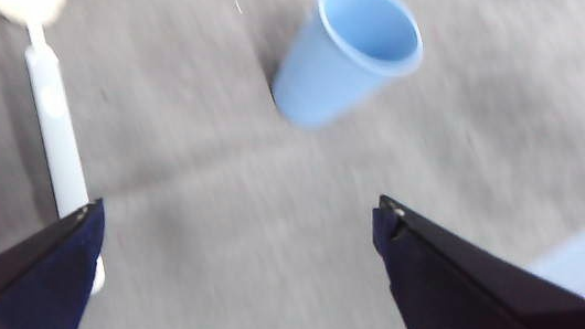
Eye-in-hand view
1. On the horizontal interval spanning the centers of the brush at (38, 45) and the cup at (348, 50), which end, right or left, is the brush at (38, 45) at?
Left.
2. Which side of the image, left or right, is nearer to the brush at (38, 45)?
Left.
